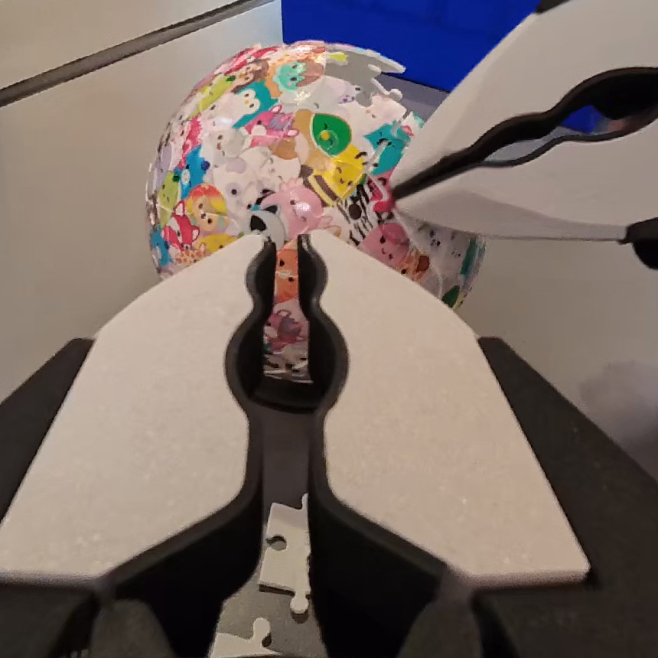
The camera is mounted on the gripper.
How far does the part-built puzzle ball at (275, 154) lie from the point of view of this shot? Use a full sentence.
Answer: The part-built puzzle ball at (275, 154) sits 17.7 cm from the camera.
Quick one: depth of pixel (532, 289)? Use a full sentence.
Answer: Pixel (532, 289) lies at roughly 32.9 cm from the camera.
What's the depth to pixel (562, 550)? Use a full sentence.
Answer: In camera coordinates, pixel (562, 550) has a depth of 6.9 cm.
